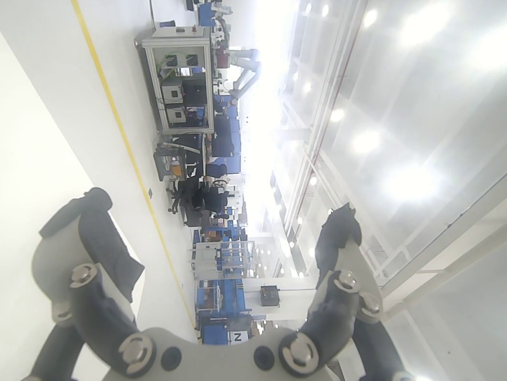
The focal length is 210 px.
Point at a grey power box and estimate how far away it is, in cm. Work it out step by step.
Pixel: (171, 87)
Edge pixels: (171, 78), (172, 103)
Size in pixels = √((172 - 171)² + (103 - 78)²) = 25 px
Real size ≈ 35.7 cm
Distance from the camera = focal length · real size / size in pixels = 210 · 35.7 / 25 = 299.9 cm
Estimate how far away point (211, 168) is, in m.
4.41
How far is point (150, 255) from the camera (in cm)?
285.5
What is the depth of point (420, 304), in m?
4.55
